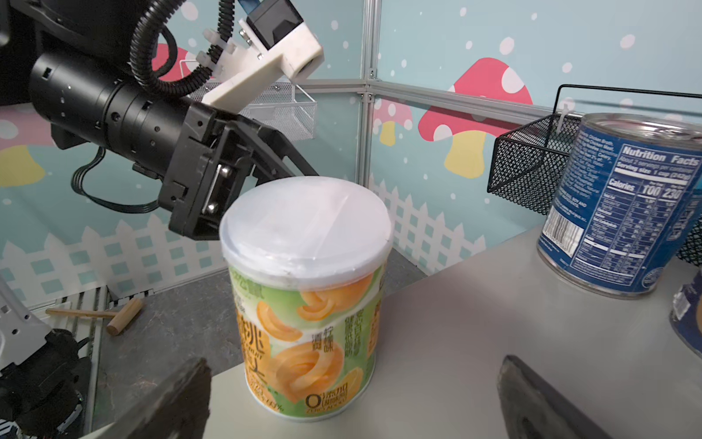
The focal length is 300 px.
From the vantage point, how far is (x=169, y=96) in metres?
0.197

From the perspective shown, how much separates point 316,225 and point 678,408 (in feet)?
0.688

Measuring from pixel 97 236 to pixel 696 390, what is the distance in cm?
91.2

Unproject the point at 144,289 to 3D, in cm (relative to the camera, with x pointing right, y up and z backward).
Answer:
(-53.0, -16.7, -77.4)

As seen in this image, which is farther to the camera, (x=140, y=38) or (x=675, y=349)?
(x=675, y=349)

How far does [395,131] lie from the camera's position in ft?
2.762

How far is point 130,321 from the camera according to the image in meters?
0.633

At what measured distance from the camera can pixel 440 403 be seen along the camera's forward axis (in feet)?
0.504

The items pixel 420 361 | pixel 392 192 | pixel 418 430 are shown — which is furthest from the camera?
pixel 392 192

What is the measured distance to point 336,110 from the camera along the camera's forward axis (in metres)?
0.866

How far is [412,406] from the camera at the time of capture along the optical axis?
0.152 meters

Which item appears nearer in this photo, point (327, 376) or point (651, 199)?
point (327, 376)

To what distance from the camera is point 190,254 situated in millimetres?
800

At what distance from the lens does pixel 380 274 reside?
12.2 centimetres

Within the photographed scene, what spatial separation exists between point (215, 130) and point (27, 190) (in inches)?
26.59

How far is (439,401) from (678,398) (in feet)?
0.433

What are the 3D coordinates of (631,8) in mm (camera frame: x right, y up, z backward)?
(391, 274, -397)

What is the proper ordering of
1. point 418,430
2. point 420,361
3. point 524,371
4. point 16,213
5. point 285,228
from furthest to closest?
point 16,213 → point 420,361 → point 418,430 → point 285,228 → point 524,371

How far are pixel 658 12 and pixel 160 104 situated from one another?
23.35 inches

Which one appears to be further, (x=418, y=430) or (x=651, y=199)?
(x=651, y=199)

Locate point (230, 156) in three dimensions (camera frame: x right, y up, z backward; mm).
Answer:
(-66, 33, -164)

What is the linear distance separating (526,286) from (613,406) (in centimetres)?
8.6

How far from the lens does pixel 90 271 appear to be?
690 millimetres
